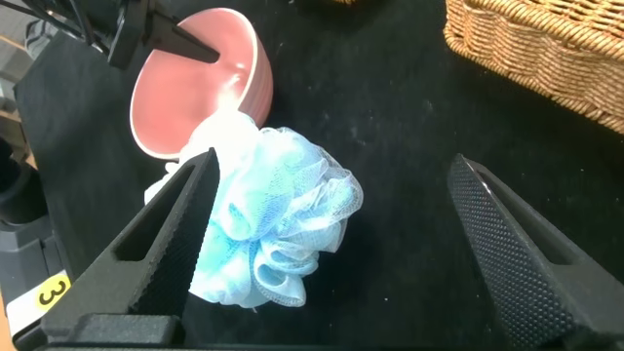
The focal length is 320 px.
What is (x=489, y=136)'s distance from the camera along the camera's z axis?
228mm

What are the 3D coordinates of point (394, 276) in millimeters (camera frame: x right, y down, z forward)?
(62, 71, 229)

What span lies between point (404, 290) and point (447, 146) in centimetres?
11.1

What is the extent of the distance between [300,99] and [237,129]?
12.4 centimetres

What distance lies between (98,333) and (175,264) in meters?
0.03

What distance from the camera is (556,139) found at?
0.21 metres

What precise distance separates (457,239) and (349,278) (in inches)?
3.29

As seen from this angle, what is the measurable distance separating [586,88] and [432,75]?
10.2cm

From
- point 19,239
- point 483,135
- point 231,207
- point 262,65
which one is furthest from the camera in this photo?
point 19,239

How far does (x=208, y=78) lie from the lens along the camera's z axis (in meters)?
0.34

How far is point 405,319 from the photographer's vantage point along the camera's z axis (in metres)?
0.22

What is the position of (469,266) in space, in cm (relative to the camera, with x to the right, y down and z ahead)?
(10.7, 5.9, 21.0)

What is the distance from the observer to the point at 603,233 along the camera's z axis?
0.608 ft

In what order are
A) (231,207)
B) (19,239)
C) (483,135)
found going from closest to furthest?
(231,207) < (483,135) < (19,239)

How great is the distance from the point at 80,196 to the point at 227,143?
35.0cm

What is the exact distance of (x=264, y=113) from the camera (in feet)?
0.94

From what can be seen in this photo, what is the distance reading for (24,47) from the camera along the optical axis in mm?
1747

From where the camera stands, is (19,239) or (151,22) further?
(19,239)

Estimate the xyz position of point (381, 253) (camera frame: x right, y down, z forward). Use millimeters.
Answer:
(54, 56, 238)

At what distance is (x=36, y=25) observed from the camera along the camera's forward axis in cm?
170.3

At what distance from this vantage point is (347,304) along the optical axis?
0.781ft

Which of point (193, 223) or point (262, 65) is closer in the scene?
point (193, 223)

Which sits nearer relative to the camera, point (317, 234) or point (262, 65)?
point (317, 234)
